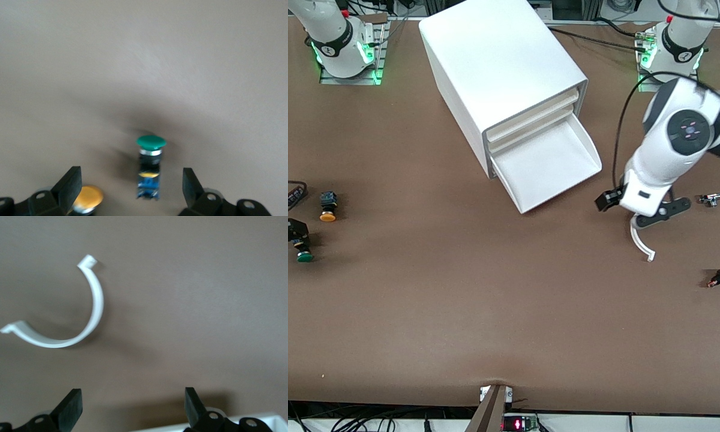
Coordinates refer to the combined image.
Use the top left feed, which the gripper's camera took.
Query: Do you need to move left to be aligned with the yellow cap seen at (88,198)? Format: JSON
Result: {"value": true}
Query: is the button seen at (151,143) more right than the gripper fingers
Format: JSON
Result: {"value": true}
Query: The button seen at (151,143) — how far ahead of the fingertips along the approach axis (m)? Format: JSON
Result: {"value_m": 0.065}
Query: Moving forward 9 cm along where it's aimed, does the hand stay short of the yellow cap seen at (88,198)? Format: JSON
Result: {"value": false}
